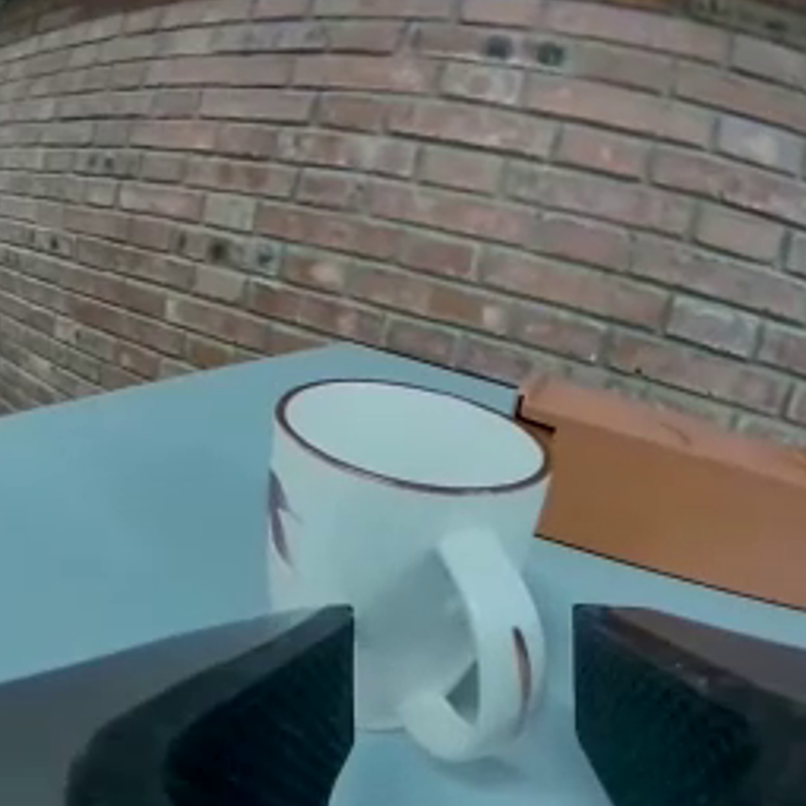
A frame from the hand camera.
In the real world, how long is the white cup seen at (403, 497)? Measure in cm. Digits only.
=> 10.6
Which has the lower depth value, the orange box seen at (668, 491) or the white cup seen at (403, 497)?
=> white cup
